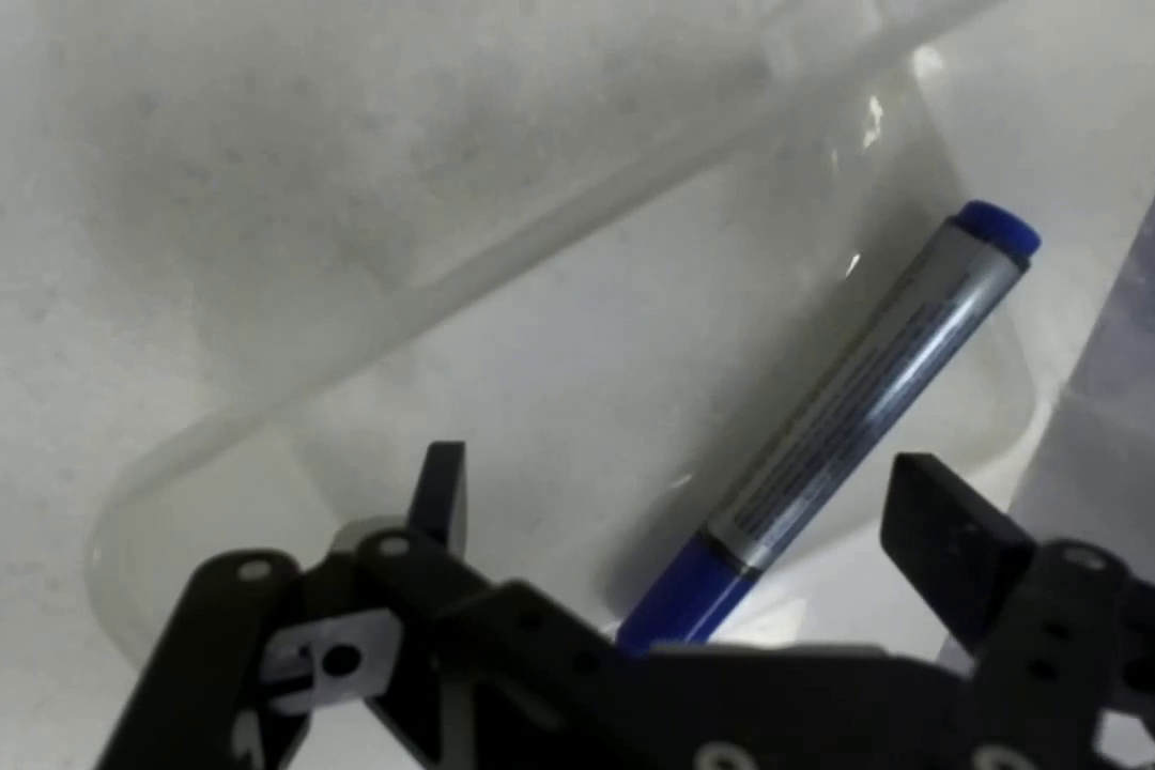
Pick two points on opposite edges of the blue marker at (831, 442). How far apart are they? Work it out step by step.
Physical size ≈ 1.8 cm
Endpoints: (794, 411), (857, 464)
Size in pixels = √((857 − 794)² + (464 − 411)²) = 82 px
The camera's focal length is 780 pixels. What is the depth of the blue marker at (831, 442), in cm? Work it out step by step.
Distance = focal length × physical size / size in pixels = 780 × 1.8 / 82 = 17.1 cm
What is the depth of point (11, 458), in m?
0.182
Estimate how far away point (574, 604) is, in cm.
20.2
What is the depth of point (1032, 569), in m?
0.113
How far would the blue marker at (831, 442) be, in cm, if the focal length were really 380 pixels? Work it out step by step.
Distance = focal length × physical size / size in pixels = 380 × 1.8 / 82 = 8.3 cm
